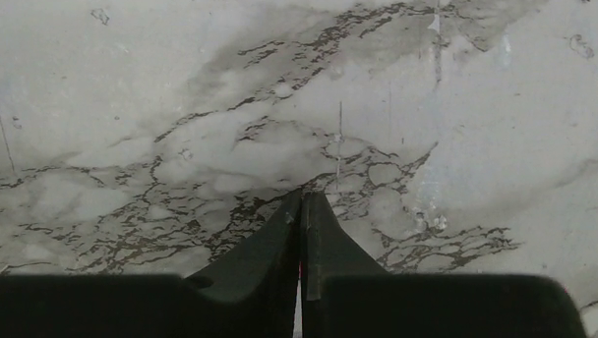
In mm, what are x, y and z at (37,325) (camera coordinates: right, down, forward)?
(-19, 12, 33)

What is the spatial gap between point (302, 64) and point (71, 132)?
0.259ft

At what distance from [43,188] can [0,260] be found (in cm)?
2.9

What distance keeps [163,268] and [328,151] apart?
0.072 m

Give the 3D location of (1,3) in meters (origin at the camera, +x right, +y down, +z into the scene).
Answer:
(-0.090, -0.051, 0.132)

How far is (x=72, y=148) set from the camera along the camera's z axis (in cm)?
14.3

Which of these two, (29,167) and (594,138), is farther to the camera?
(594,138)

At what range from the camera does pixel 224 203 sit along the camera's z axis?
153 millimetres

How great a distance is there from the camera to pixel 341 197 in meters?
0.158

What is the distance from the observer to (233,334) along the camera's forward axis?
0.165 ft

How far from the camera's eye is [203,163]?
14.9 centimetres

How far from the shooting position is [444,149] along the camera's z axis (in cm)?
15.9

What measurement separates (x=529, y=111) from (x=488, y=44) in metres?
0.032

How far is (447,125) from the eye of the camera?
157 mm

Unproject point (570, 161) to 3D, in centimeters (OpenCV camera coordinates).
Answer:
(11.1, -0.3, 16.6)

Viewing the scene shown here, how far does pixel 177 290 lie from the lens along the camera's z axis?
0.130ft

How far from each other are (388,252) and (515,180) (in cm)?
5.9

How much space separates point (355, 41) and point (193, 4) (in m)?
0.055

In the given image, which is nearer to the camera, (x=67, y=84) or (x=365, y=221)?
(x=67, y=84)

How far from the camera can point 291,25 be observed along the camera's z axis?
0.468 ft
